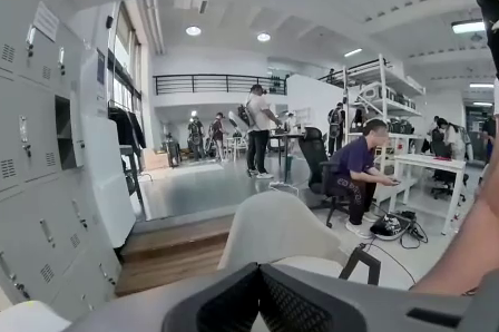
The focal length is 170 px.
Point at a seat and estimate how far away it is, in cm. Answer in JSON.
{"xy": [312, 145], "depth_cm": 191.9}
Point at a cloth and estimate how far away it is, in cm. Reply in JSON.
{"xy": [354, 157], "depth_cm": 149.5}
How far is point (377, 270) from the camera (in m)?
0.40
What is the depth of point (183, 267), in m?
1.12
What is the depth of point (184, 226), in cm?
154.4
